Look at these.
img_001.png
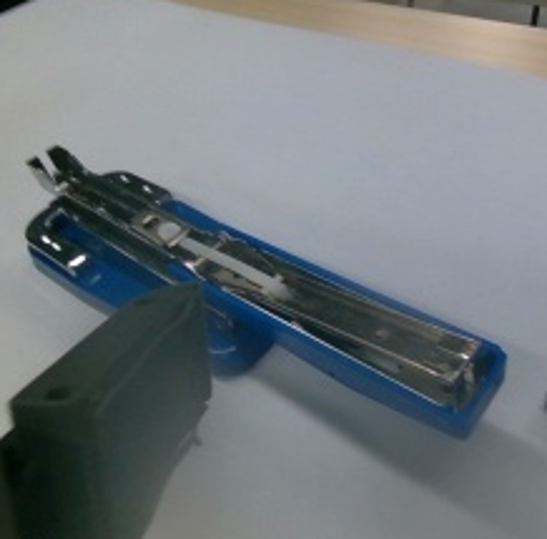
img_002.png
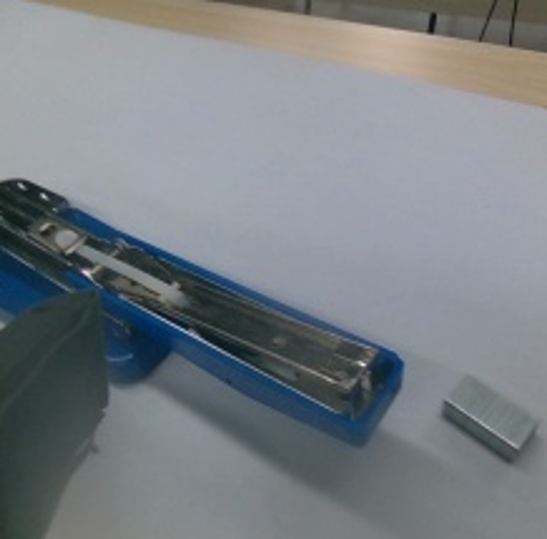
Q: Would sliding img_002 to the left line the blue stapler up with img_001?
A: no
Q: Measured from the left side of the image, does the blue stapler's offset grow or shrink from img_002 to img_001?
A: grow
